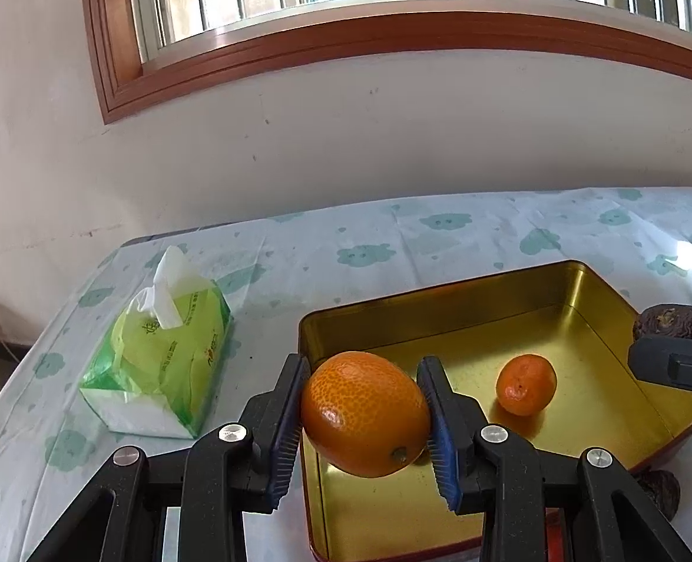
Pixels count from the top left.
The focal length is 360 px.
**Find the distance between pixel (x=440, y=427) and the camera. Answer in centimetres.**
Approx. 9 centimetres

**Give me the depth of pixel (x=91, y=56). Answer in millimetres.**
Approx. 504 millimetres

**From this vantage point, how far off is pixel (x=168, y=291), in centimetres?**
Approx. 24 centimetres

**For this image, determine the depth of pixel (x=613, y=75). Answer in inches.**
Approx. 18 inches

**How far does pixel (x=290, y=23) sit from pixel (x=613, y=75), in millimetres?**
Approx. 612 millimetres

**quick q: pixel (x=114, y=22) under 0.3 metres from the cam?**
No

